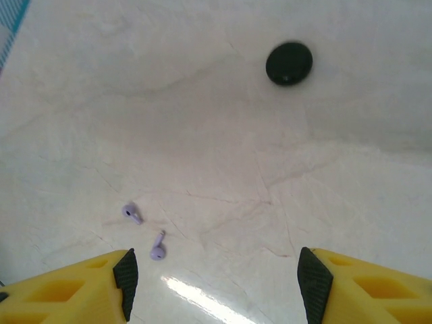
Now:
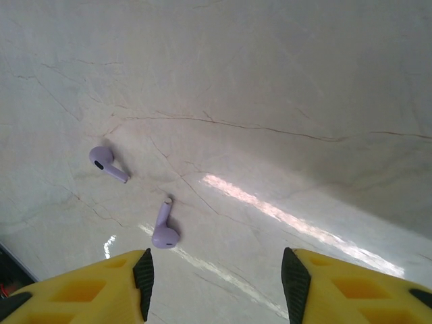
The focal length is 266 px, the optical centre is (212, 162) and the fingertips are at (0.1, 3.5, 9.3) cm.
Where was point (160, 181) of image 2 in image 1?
[159, 223]
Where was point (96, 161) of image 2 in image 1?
[127, 211]
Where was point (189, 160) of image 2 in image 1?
[176, 212]
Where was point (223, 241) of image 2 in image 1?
[188, 253]
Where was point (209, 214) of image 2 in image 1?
[183, 240]
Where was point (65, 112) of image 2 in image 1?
[109, 187]
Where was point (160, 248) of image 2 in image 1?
[153, 260]
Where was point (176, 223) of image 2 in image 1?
[164, 246]
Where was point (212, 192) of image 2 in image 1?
[186, 227]
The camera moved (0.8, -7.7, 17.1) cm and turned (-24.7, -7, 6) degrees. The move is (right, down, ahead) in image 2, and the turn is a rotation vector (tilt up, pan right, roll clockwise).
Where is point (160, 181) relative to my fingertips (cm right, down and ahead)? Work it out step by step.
Match in image 1: (159, 223)
Lens distortion: small
With the camera's turn undone = (159, 223) rotated by (24.7, 7, -6) degrees = (193, 110)
Parallax in y = 110 - 181 = -71 px
Pixels from centre = 110 - 162 = -52 px
Depth = (focal length · move down - pixels from centre · move ahead) / parallax = (266 · (-7.7) - (-52) · 17.1) / (-71) = (-2048.2 - (-889.2)) / (-71) = -1159 / (-71) = 16.3 cm
Right of the camera = (x - centre x) · depth / focal length = (160 - 212) · 16.3 / 266 = -3.2 cm
Down from the camera = (y - centre y) · depth / focal length = (181 - 162) · 16.3 / 266 = 1.2 cm
From the fingertips = (right, down, depth) - fingertips = (-3.2, 1.2, 16.3) - (0.1, 3.5, 9.3) = (-3.3, -2.3, 7.0) cm
Would the fingertips close on that exact spot? no
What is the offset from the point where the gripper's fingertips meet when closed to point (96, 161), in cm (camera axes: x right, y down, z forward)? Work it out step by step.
Match in image 1: (127, 211)
Lens distortion: small
With the camera's turn undone = (127, 211) rotated by (24.7, 7, -6) degrees = (161, 102)
Parallax in x = 161 - 96 = 65 px
Pixels from centre = 161 - 212 = -51 px
Depth = (focal length · move right - pixels from centre · move ahead) / parallax = (266 · 0.8 - (-51) · 17.1) / 65 = (212.8 - (-872.1)) / 65 = 1084.9 / 65 = 16.7 cm
Right of the camera = (x - centre x) · depth / focal length = (96 - 212) · 16.7 / 266 = -7.3 cm
Down from the camera = (y - centre y) · depth / focal length = (161 - 162) · 16.7 / 266 = -0.1 cm
From the fingertips = (right, down, depth) - fingertips = (-7.3, -0.1, 16.7) - (0.1, 3.5, 9.3) = (-7.4, -3.6, 7.4) cm
Would the fingertips close on that exact spot? no
